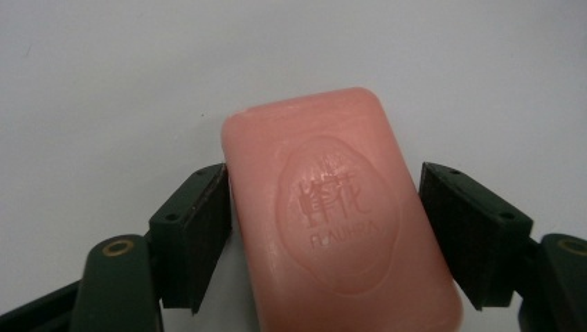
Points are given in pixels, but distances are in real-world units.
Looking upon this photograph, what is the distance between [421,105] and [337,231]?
7.7 centimetres

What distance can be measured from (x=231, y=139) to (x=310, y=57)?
0.07m

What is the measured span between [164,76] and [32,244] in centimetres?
7.6

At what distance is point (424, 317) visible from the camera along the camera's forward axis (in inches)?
2.96

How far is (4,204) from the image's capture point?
104 mm

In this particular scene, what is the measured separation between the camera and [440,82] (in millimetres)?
133

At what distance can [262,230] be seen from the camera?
8.1 centimetres

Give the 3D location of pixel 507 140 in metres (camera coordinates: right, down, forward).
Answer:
(0.089, -0.011, 0.125)

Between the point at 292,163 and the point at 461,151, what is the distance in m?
0.08

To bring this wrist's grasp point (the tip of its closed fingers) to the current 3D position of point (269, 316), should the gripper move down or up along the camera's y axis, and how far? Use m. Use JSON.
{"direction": "down", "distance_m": 0.030}

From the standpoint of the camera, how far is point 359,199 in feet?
0.28

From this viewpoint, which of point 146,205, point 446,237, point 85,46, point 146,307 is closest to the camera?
point 146,307

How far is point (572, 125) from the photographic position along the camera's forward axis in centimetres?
12.9

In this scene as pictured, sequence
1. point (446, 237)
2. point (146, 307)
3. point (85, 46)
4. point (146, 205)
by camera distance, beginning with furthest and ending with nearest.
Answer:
point (85, 46), point (146, 205), point (446, 237), point (146, 307)

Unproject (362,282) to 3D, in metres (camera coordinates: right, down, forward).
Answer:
(0.017, 0.030, 0.077)

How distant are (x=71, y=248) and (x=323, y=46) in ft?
0.41

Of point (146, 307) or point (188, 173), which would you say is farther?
point (188, 173)

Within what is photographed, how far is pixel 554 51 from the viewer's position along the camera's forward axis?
0.469 ft

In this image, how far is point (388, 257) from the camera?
7.9 centimetres

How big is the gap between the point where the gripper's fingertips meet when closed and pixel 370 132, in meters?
0.03

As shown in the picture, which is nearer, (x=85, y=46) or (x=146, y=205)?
(x=146, y=205)

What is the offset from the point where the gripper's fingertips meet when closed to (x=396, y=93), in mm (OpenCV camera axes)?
(35, -39, 16)

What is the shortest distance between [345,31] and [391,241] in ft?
0.34

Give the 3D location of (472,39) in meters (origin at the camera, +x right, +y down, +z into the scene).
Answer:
(0.086, -0.061, 0.143)

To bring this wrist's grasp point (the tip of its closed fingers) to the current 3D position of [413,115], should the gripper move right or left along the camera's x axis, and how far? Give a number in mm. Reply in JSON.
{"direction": "right", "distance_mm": 41}

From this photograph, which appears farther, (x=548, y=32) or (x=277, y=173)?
(x=548, y=32)

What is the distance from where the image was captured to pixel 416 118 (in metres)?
0.13
